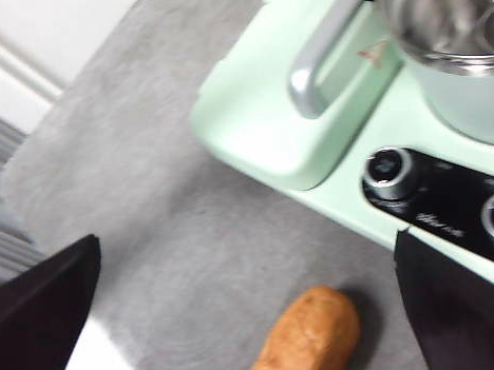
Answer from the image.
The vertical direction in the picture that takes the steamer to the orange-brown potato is down.
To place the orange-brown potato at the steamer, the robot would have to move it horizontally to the right in the image.
